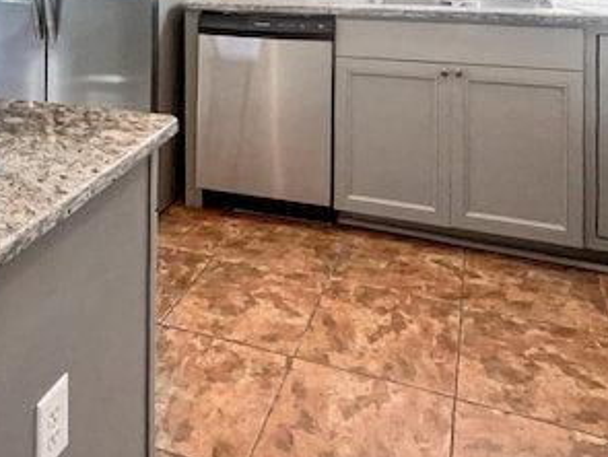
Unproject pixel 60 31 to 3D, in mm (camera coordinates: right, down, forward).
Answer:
(-1025, -819, 3569)

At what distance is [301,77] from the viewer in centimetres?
364

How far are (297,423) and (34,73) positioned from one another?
220 centimetres

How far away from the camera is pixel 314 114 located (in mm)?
3651

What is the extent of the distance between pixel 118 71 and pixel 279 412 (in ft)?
6.59

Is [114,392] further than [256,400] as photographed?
No

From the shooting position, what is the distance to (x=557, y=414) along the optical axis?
7.32ft

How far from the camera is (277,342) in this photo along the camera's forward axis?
2608 millimetres

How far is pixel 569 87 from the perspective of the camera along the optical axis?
3.22 metres

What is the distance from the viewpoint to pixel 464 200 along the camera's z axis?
3.46 metres

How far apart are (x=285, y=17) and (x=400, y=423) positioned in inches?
80.9

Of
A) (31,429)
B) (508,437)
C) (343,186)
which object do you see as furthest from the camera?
(343,186)

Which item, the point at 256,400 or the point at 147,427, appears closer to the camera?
the point at 147,427

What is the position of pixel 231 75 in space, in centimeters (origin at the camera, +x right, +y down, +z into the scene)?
(-32, -66, 376)

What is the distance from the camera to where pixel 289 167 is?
12.3 feet

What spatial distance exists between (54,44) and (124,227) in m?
2.49

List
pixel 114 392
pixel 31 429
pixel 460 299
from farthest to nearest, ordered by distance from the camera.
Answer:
1. pixel 460 299
2. pixel 114 392
3. pixel 31 429

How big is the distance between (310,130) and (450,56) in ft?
2.14

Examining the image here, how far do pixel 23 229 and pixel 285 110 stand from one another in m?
2.86

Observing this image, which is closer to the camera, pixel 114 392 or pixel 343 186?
pixel 114 392

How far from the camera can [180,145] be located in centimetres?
403

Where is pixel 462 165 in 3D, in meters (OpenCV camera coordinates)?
(0.62, -0.24, 3.44)

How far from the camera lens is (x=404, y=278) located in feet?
10.5
